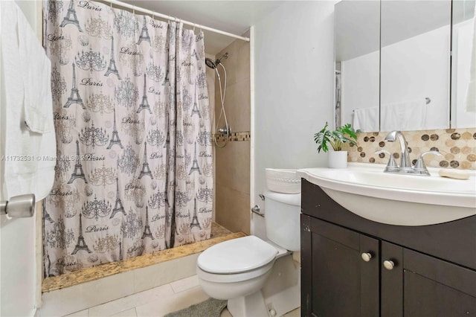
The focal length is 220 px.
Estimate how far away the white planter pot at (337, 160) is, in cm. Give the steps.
Opposite edges: (327, 159), (347, 159)
True size ≈ 10.5 cm
Apparent size = 347 - 327 = 20 px
Depth = focal length · true size / apparent size = 220 · 10.5 / 20 = 115.5 cm
